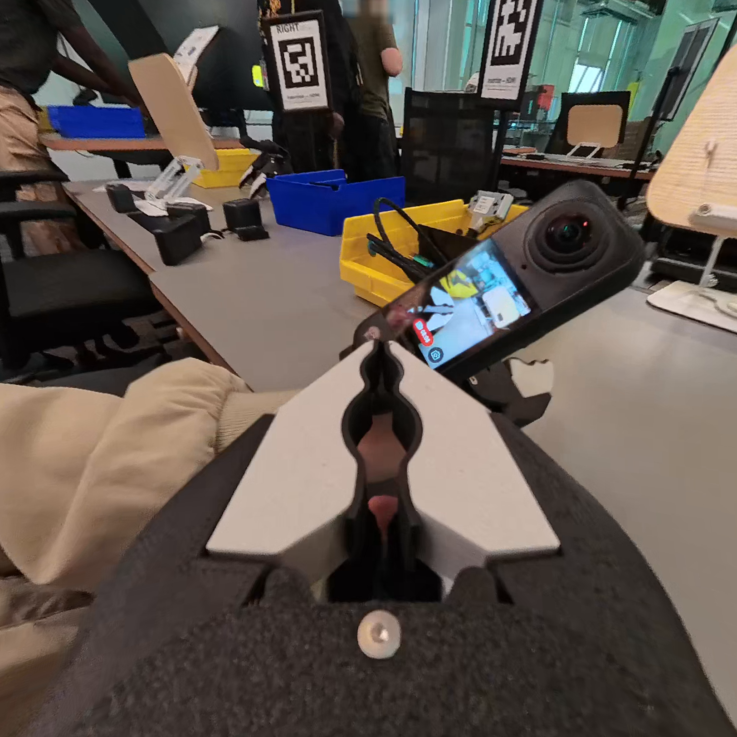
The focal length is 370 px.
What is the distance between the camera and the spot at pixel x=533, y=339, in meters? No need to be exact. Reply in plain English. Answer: The camera is separated from the spot at pixel x=533, y=339 by 0.13 m.
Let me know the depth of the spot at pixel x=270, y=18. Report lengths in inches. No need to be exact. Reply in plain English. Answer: The camera sees the spot at pixel x=270, y=18 at a depth of 59 in.
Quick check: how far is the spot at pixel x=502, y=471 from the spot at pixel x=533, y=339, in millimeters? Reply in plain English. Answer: The actual distance between the spot at pixel x=502, y=471 and the spot at pixel x=533, y=339 is close to 72 mm.
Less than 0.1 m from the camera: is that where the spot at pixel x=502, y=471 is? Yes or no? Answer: Yes.
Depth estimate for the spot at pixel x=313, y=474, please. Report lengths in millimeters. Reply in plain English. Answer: Measured from the camera, the spot at pixel x=313, y=474 is 78 mm away.
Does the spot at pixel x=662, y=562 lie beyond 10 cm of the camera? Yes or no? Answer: Yes.
